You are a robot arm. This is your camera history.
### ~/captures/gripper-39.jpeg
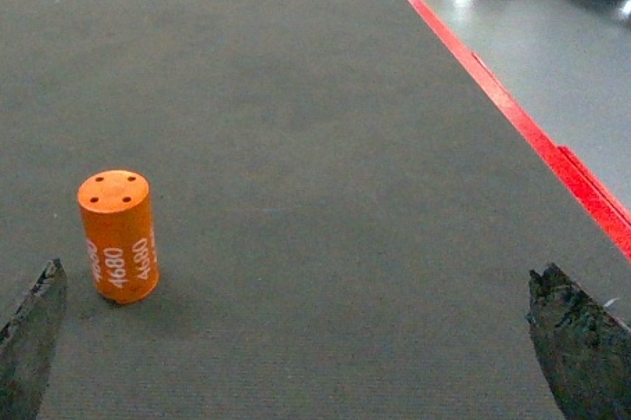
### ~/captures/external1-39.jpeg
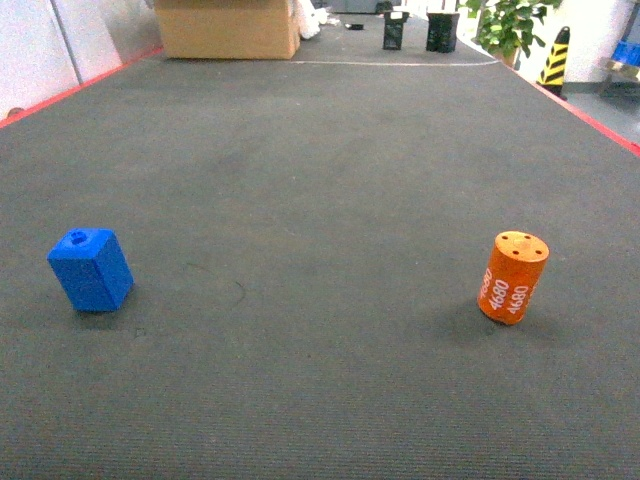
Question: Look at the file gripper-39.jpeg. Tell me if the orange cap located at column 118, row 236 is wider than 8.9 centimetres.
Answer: Nope.

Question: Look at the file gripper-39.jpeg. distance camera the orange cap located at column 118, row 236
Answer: Approximately 34.1 centimetres.

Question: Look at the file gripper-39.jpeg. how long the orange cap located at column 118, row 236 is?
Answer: Approximately 8.9 centimetres.

